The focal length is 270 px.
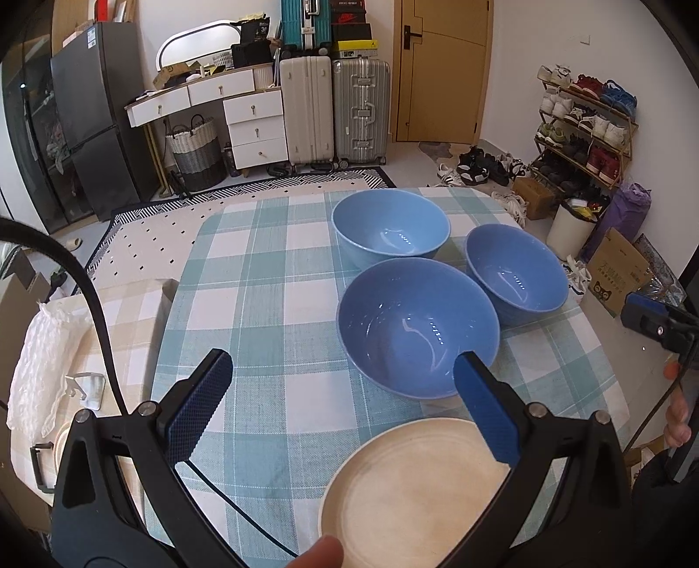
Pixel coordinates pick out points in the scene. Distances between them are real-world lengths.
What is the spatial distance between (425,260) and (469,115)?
2.95 meters

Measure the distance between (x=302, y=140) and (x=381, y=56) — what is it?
3.789 ft

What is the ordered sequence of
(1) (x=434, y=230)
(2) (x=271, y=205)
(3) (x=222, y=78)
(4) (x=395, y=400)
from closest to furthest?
(4) (x=395, y=400)
(1) (x=434, y=230)
(2) (x=271, y=205)
(3) (x=222, y=78)

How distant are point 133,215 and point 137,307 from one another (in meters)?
1.75

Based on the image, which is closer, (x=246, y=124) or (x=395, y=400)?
(x=395, y=400)

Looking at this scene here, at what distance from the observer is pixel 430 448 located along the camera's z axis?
263 millimetres

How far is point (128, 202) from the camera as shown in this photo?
5.563ft

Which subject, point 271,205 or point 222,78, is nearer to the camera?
point 271,205

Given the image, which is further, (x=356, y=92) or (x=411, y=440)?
(x=356, y=92)

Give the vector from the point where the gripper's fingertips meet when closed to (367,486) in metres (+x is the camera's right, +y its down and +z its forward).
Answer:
(0.031, 0.214, 0.106)

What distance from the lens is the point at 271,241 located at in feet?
1.88

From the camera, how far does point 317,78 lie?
4.863 ft

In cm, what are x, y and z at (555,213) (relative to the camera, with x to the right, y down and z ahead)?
(174.7, -48.1, 162.9)

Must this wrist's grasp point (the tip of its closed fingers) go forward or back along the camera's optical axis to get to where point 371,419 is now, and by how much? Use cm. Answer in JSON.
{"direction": "forward", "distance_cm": 18.3}

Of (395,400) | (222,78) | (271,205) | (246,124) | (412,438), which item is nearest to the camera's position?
(412,438)

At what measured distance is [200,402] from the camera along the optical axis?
0.255 feet

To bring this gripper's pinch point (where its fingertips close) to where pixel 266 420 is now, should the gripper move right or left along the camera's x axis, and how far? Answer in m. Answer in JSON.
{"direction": "left", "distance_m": 0.100}

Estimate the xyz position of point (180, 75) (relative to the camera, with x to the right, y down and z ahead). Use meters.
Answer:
(-1.171, -1.438, 1.285)

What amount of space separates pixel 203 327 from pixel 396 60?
262.5cm

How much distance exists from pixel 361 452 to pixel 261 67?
2039 mm

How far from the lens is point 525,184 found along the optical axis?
1.58m

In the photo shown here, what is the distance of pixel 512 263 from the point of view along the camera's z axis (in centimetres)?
45.4

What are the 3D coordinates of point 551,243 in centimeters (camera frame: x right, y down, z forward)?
(137.2, -19.0, 134.1)

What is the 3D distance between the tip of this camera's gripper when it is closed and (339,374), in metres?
0.26

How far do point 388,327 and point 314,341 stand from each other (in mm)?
116

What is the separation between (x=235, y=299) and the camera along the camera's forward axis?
0.46 metres

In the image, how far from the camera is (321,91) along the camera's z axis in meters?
1.56
